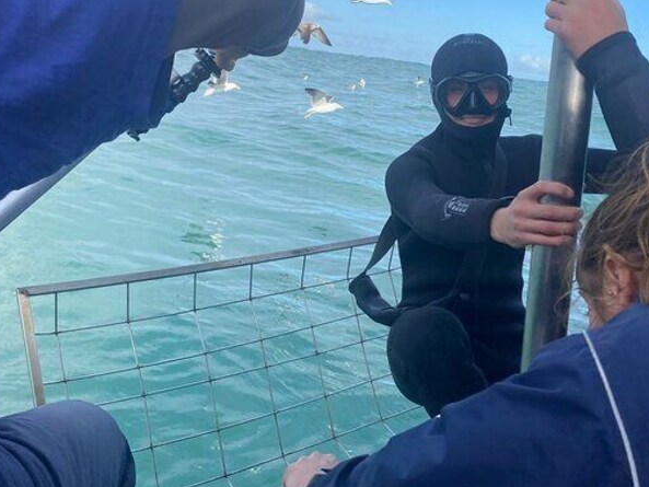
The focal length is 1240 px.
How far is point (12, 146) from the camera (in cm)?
158.1
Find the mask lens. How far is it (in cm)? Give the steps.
Position in the image: (473, 94)
Edges: (435, 97), (510, 91)
Apparent span = √((510 - 435)² + (97 - 91)²) = 75 px
Real span ≈ 16.4 cm
Distance from the camera = focal length × real span / apparent span = 1240 × 16.4 / 75 = 271.1 cm
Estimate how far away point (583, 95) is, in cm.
178.0
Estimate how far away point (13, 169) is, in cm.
159.2
